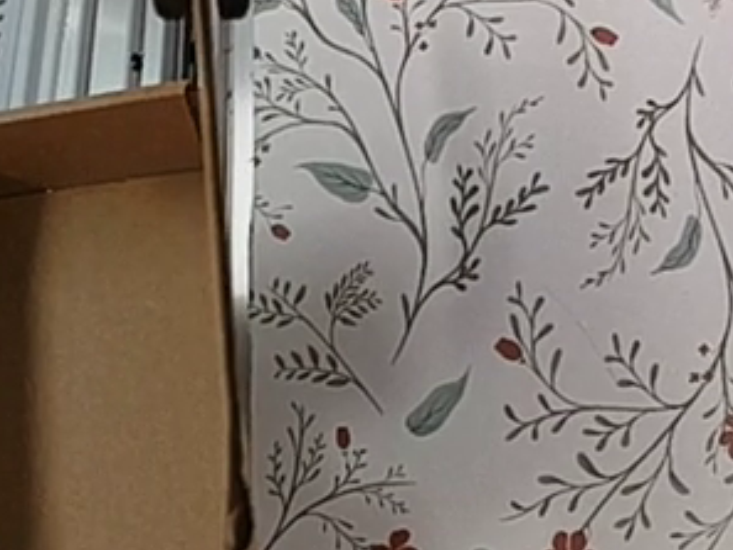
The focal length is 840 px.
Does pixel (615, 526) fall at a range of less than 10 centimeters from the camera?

No

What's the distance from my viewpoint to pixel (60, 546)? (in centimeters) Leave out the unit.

23.4

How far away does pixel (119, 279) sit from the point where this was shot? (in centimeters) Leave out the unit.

26.3

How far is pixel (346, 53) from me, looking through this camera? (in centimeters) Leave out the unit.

35.6

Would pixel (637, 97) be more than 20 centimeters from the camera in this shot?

Yes

